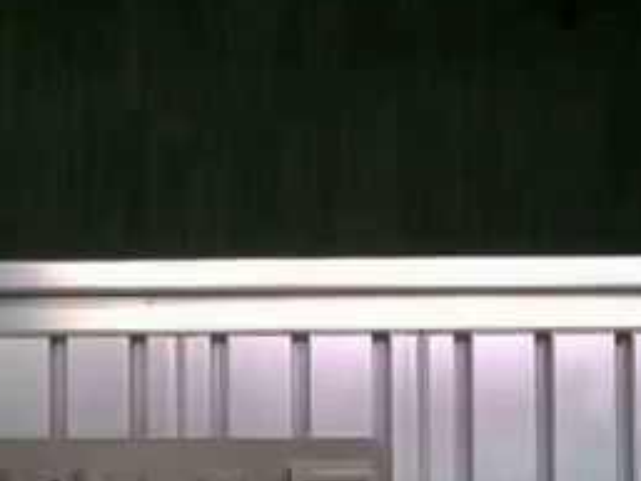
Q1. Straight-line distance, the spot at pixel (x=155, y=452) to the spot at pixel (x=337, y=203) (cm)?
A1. 88.7 cm

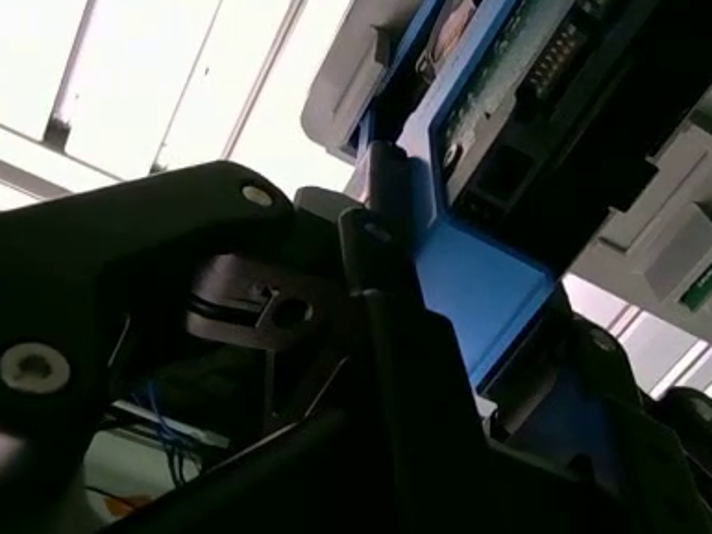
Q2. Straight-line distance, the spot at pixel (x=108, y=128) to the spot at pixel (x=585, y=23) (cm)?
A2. 21.6 cm

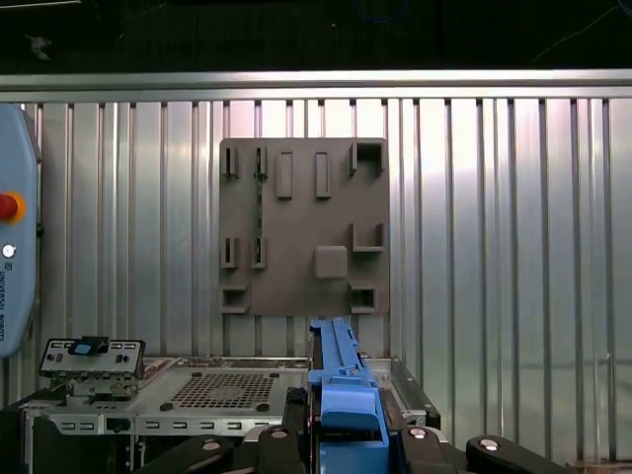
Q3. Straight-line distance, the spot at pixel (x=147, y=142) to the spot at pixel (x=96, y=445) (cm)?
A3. 36.5 cm

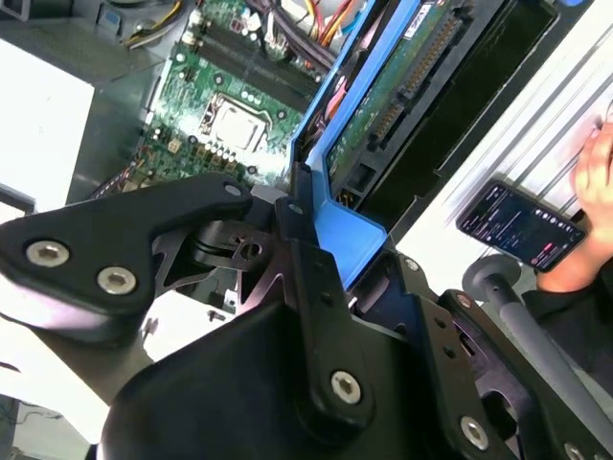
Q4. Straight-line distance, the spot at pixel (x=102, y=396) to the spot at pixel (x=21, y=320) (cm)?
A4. 1.9 cm

